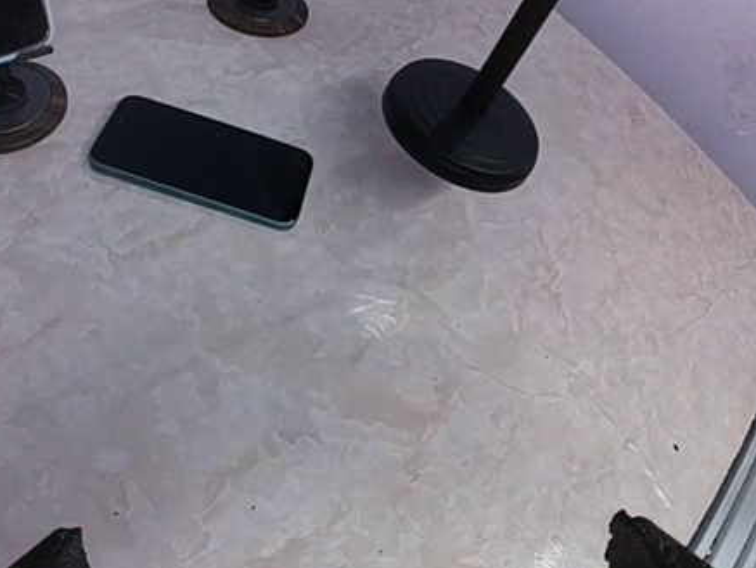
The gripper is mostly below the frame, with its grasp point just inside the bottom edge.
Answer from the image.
(1) Distance of the phone at <177, 153> from the gripper fingertips, in centimetres? Reply in plain English.
Solution: Something like 34.6 cm.
